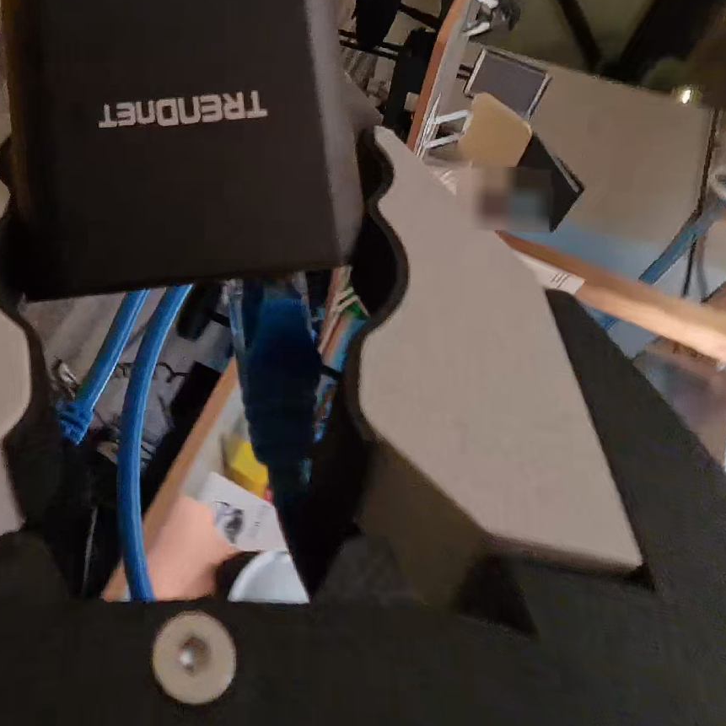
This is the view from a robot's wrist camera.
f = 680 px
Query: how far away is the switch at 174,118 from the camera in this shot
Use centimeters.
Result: Estimated at 9.2 centimeters.
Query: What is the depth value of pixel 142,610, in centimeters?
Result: About 5.6 centimeters from the camera.
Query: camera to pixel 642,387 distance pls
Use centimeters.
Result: I'd say 8.9 centimeters.
